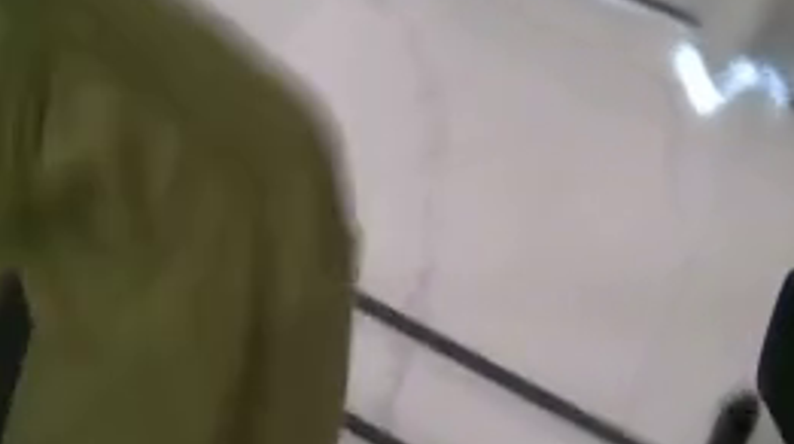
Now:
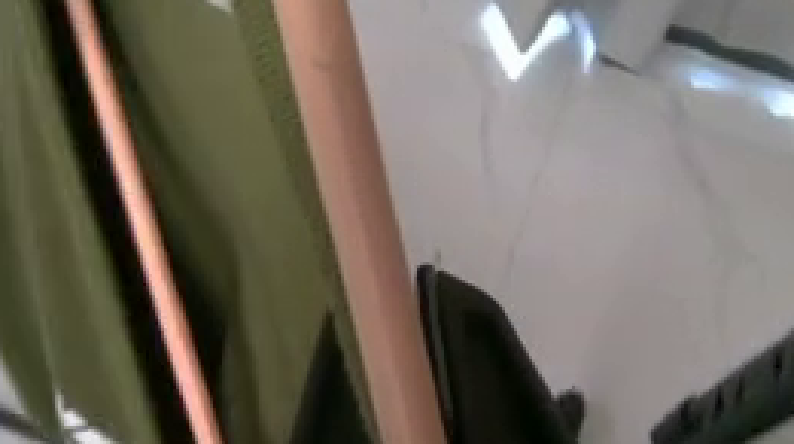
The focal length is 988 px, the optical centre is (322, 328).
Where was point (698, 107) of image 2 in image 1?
out of view
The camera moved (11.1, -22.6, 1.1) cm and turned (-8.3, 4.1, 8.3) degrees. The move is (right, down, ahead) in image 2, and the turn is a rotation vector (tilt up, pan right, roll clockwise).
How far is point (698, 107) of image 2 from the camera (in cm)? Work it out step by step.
In image 1: out of view, so can't triangulate
Depth by eye ~ 132.1 cm
